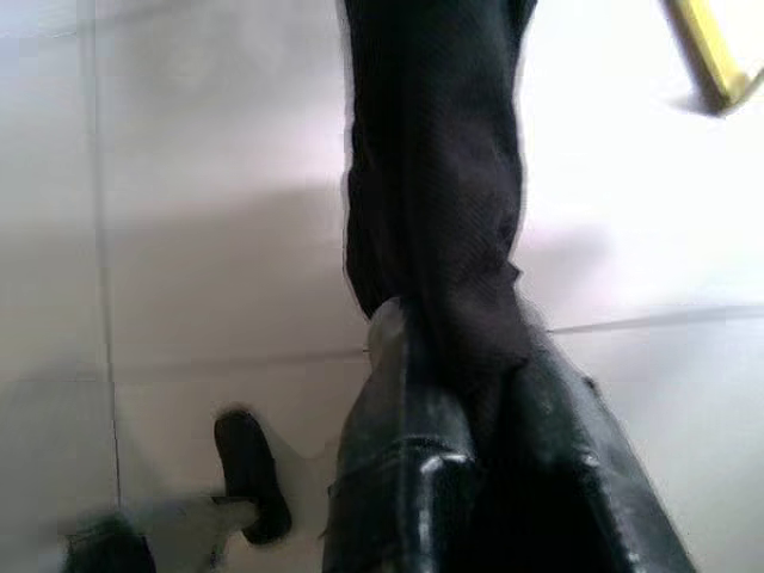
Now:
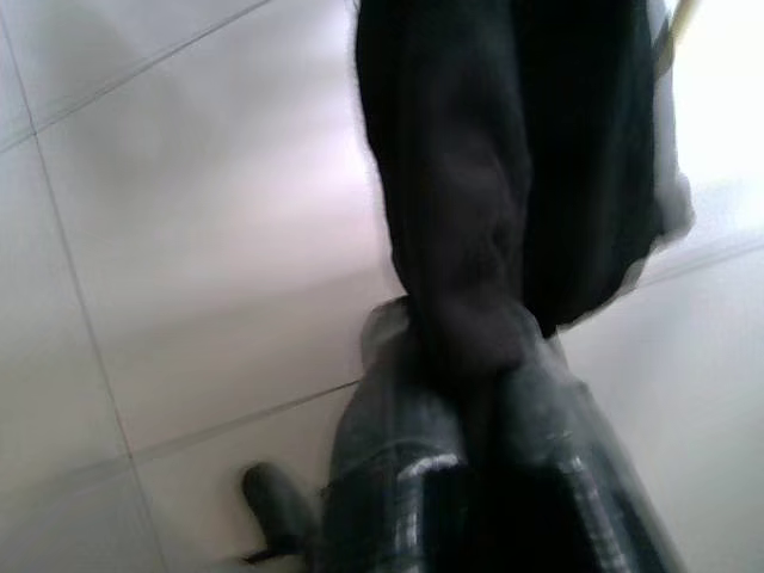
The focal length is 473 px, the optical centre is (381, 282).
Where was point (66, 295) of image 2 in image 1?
[84, 197]
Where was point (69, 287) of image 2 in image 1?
[89, 190]
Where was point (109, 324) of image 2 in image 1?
[119, 237]
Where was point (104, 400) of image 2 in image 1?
[94, 309]
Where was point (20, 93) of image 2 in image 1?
out of view
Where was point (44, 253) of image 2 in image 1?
[73, 151]
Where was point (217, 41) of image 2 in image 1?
out of view
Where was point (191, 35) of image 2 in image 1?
out of view
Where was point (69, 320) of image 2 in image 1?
[81, 223]
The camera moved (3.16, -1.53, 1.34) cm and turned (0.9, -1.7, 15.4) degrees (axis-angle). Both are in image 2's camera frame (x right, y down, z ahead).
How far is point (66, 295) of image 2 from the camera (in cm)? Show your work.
Match in image 1: (84, 197)
Lens distortion: small
Without the rotation = (84, 197) rotated by (-0.9, 1.7, -15.4) degrees = (93, 284)
Disparity in x = 93 - 66 = 27 px
Pixels from centre = 93 - 381 = -288 px
Depth = (focal length * move right - pixels from centre * move ahead) / disparity = (473 * 3.16 - (-288) * 1.34) / 27 = (1494.68 - (-385.92)) / 27 = 1880.6 / 27 = 69.7 cm
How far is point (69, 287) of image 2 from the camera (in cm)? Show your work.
Match in image 1: (89, 190)
Lens distortion: small
Without the rotation = (89, 190) rotated by (-0.9, 1.7, -15.4) degrees = (96, 276)
Disparity in x = 96 - 69 = 27 px
Pixels from centre = 96 - 381 = -285 px
Depth = (focal length * move right - pixels from centre * move ahead) / disparity = (473 * 3.16 - (-285) * 1.34) / 27 = (1494.68 - (-381.9)) / 27 = 1876.58 / 27 = 69.5 cm
